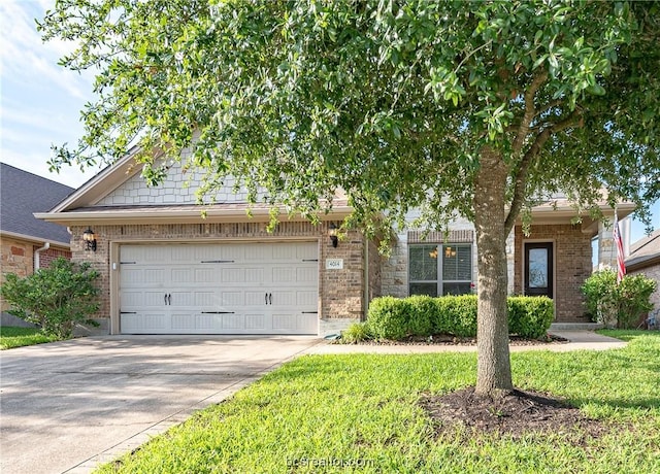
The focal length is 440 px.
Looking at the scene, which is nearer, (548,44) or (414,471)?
(548,44)

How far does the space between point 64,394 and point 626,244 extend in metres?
19.6

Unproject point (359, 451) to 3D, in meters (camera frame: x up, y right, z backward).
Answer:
(-1.60, 0.22, -3.30)

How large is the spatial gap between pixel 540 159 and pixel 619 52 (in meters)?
1.79

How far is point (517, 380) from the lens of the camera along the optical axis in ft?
16.9

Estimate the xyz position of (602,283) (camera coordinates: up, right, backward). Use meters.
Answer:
(-1.13, 6.57, -10.70)

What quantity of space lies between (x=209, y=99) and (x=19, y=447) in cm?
333

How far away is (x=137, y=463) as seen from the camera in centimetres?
325

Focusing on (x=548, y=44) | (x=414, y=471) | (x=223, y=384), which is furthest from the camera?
(x=223, y=384)

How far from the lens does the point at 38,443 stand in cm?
382

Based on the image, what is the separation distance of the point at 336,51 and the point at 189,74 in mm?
1201

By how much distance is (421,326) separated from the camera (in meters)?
8.78

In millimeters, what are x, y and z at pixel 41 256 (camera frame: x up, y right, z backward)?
(-635, -9592, -14773)

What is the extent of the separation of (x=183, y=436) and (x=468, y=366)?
12.8 feet

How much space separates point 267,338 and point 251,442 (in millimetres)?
6628

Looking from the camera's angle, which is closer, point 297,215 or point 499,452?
point 499,452

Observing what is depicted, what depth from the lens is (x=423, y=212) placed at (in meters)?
7.20

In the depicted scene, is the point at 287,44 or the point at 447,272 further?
the point at 447,272

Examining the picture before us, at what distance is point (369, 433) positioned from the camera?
3.63m

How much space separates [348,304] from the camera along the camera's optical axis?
9.84 m

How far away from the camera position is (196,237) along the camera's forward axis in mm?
10625

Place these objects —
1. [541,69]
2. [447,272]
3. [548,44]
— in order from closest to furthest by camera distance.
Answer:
[548,44] < [541,69] < [447,272]

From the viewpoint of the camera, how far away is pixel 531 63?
11.5ft
